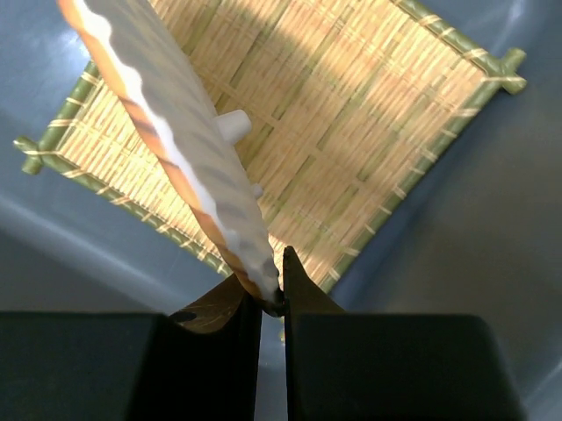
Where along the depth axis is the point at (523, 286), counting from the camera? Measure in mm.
131mm
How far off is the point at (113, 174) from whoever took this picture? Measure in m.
0.221m
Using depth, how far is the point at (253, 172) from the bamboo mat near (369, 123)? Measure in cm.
7.7cm
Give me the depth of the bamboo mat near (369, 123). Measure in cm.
20.5cm
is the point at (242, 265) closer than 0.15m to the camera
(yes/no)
yes
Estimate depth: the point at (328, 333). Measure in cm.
3.3cm
